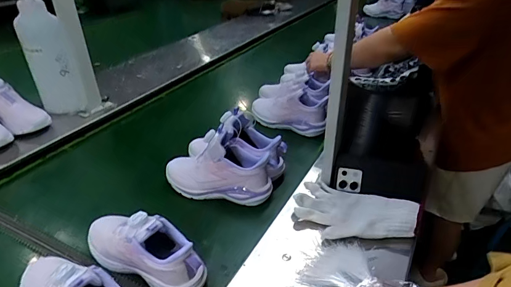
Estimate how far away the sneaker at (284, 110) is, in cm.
96.4
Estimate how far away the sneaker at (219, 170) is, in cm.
71.0
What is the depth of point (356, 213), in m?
0.613
